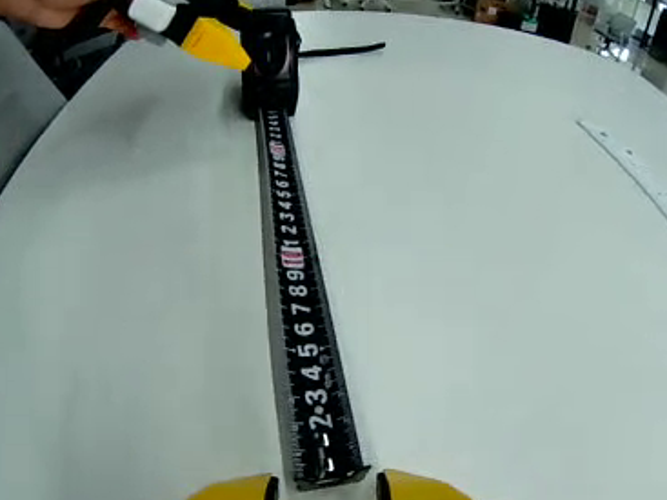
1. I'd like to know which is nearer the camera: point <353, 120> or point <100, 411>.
point <100, 411>
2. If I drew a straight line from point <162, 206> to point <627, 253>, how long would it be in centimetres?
31.2
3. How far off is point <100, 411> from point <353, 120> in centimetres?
26.4
